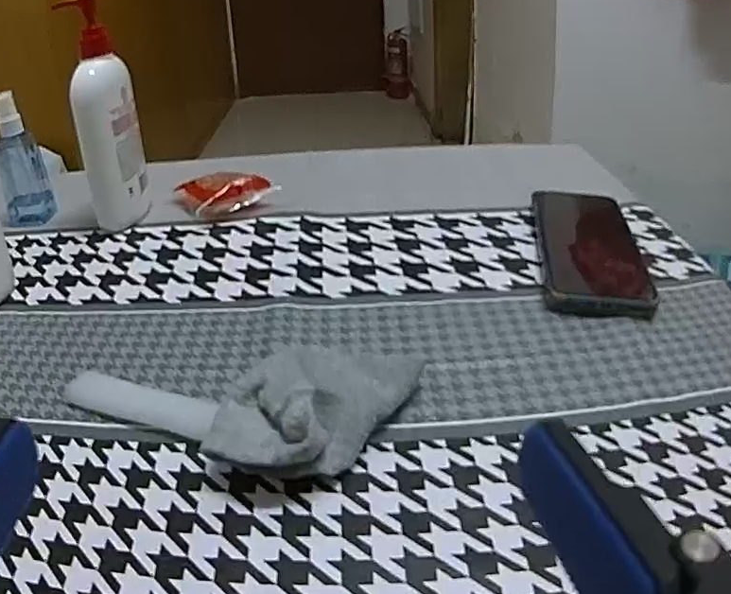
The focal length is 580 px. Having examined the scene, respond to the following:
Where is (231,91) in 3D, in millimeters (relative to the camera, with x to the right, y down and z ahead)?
(-874, -1372, 3620)

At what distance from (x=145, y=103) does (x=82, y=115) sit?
1809 mm

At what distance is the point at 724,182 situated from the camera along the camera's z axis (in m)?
1.43

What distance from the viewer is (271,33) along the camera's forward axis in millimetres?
3591

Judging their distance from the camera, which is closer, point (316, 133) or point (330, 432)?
point (330, 432)

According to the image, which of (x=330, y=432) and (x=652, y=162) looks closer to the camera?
(x=330, y=432)

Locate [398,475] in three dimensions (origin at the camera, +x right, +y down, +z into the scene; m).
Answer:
(0.016, 0.079, 0.249)

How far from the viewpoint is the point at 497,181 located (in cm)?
52.3

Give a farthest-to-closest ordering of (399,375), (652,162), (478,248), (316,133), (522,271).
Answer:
(316,133) → (652,162) → (478,248) → (522,271) → (399,375)

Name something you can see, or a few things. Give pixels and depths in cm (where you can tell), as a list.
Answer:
- small blue spray bottle (21, 181): 45.4 cm
- red packet (224, 192): 45.7 cm
- white pump bottle (108, 133): 41.1 cm
- black phone (593, 252): 38.7 cm
- crumpled grey sock (314, 403)

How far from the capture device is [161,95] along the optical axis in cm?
218.7

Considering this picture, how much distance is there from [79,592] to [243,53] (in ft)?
12.98

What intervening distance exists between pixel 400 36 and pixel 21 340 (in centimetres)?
365.4

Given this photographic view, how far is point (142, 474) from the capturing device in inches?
9.66

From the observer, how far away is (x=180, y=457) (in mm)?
256

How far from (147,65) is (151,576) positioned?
221.7 cm

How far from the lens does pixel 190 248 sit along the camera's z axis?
1.407ft

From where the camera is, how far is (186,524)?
223 mm
